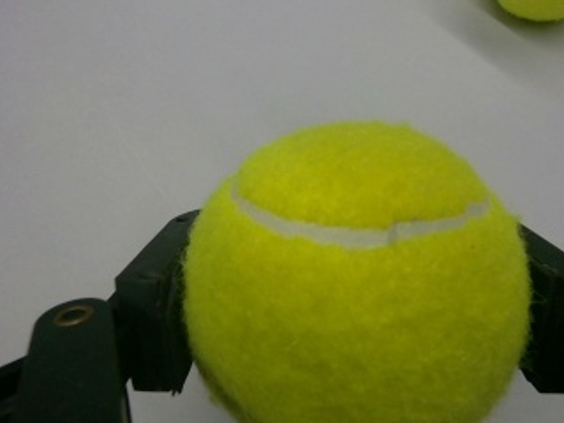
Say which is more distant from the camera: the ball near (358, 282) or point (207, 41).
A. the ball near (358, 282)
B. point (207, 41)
B
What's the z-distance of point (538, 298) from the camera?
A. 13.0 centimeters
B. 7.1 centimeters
B
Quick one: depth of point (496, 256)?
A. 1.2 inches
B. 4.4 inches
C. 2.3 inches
C
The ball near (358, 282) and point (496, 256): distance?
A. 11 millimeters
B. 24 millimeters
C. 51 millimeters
B
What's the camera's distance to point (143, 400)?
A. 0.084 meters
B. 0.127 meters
B
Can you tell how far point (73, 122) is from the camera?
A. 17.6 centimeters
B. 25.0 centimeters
A
